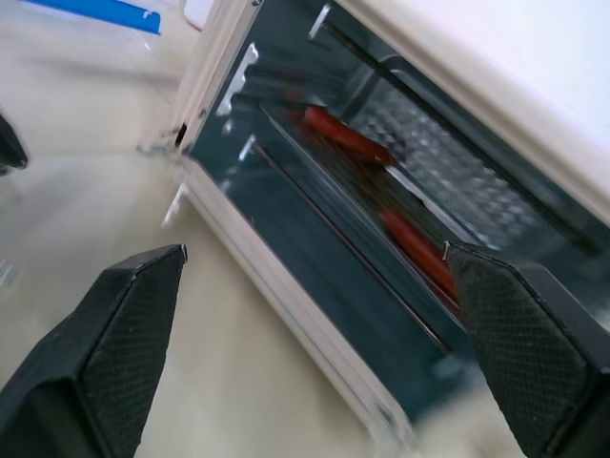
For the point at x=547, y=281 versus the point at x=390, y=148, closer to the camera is the point at x=547, y=281.
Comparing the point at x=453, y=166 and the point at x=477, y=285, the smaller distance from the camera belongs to the point at x=477, y=285.
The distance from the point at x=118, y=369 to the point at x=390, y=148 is 0.420 m.
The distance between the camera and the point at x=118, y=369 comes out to 0.065 m.
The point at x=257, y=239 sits 0.271 m from the camera.
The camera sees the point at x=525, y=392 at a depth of 0.069 m.
